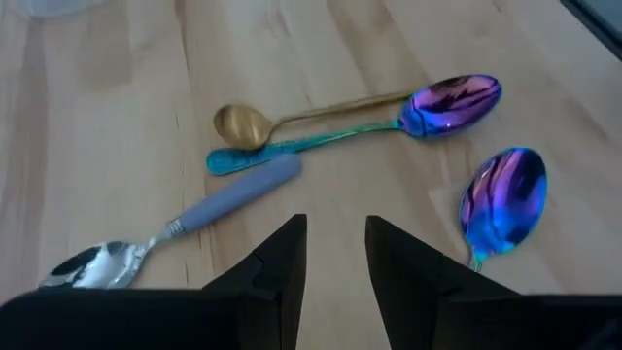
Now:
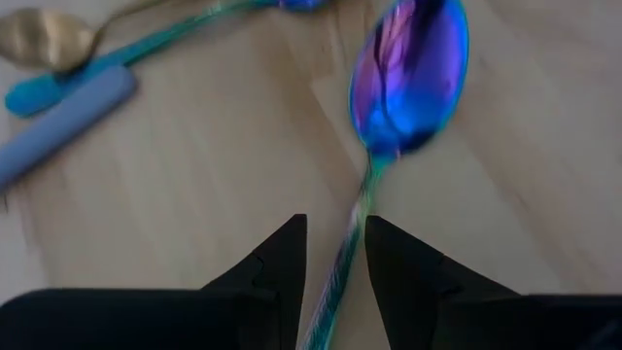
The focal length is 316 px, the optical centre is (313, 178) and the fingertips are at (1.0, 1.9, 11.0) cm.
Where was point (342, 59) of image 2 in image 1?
[450, 179]
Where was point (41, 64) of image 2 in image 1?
[245, 143]
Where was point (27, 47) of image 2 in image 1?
[239, 131]
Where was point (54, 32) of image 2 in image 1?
[254, 123]
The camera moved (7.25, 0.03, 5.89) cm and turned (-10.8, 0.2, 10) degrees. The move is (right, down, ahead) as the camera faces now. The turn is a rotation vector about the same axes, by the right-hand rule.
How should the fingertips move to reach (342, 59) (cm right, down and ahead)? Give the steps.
In image 1: (450, 179)
Lens distortion: small
With the camera's turn undone = (450, 179) rotated by (10.8, -0.2, -10) degrees = (445, 95)
Parallax in x = 445 - 342 = 103 px
Pixels from centre = 445 - 313 = 132 px
Depth = (focal length * move right - pixels from centre * move ahead) / parallax = (316 * 7.25 - 132 * 5.89) / 103 = (2291 - 777.48) / 103 = 1513.52 / 103 = 14.7 cm
Right of the camera = (x - centre x) * depth / focal length = (342 - 313) * 14.7 / 316 = 1.3 cm
Down from the camera = (y - centre y) * depth / focal length = (59 - 178) * 14.7 / 316 = -5.5 cm
From the fingertips = (right, down, depth) - fingertips = (1.3, -5.5, 14.7) - (1.0, 1.9, 11.0) = (0.3, -7.4, 3.7) cm
Between the fingers? no
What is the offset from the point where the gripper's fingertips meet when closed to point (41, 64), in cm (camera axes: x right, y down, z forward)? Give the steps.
In image 1: (245, 143)
Lens distortion: small
With the camera's turn undone = (245, 143) rotated by (10.8, -0.2, -10) degrees = (231, 94)
Parallax in x = 231 - 41 = 190 px
Pixels from centre = 231 - 313 = -82 px
Depth = (focal length * move right - pixels from centre * move ahead) / parallax = (316 * 7.25 - (-82) * 5.89) / 190 = (2291 - (-482.98)) / 190 = 2773.98 / 190 = 14.6 cm
Right of the camera = (x - centre x) * depth / focal length = (41 - 313) * 14.6 / 316 = -12.6 cm
Down from the camera = (y - centre y) * depth / focal length = (64 - 178) * 14.6 / 316 = -5.3 cm
From the fingertips = (right, down, depth) - fingertips = (-12.6, -5.3, 14.6) - (1.0, 1.9, 11.0) = (-13.6, -7.2, 3.6) cm
Between the fingers? no
